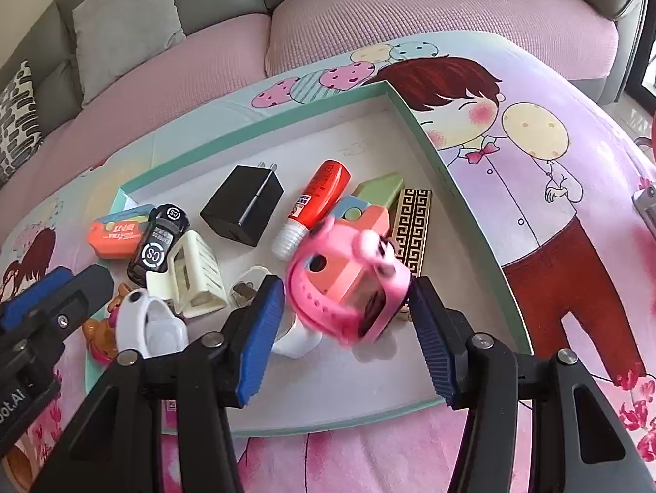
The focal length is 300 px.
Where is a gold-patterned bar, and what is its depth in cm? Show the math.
Position in the image: (413, 229)
Opposite edges: (393, 228), (426, 233)
Apparent size = √((426 − 393)² + (233 − 228)²) = 33 px
Actual size ≈ 1.9 cm
Depth = focal length × actual size ÷ apparent size = 300 × 1.9 ÷ 33 = 17.3 cm
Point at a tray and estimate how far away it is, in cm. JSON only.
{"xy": [453, 203], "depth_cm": 17.5}
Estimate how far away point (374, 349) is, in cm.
15.0
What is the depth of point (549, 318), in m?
0.13
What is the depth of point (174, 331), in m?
0.14
